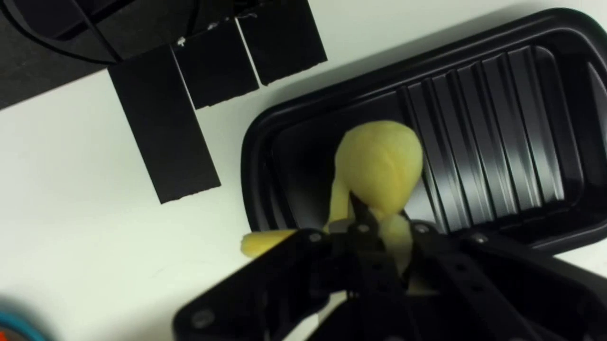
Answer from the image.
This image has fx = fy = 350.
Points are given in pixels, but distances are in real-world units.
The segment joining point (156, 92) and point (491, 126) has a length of 23.9 cm.
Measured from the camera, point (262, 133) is 22.7 cm away.
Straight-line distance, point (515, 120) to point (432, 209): 8.3 cm.
